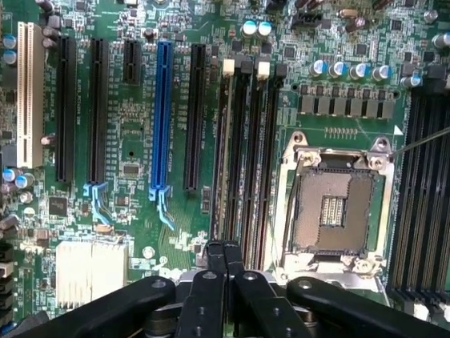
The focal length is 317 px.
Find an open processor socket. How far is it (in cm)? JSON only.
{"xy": [332, 205], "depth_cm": 20.7}
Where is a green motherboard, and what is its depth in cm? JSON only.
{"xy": [133, 125], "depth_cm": 20.2}
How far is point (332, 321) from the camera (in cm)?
9.4
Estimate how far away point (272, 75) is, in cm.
19.6
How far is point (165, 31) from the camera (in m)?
0.196
